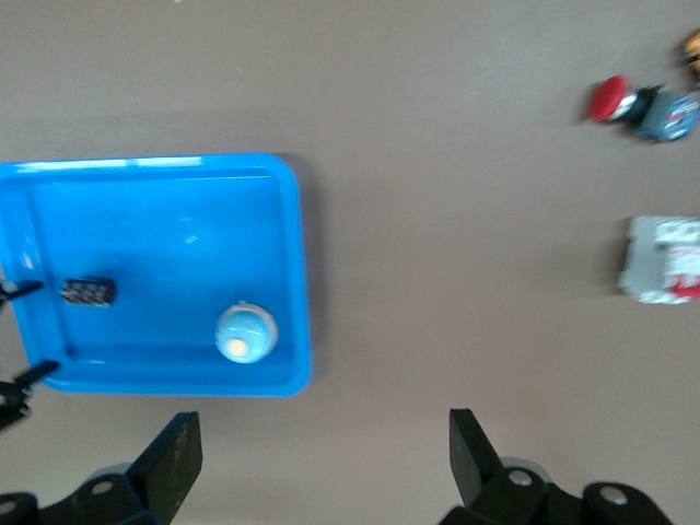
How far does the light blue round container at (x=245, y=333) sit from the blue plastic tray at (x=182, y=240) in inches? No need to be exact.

5 inches

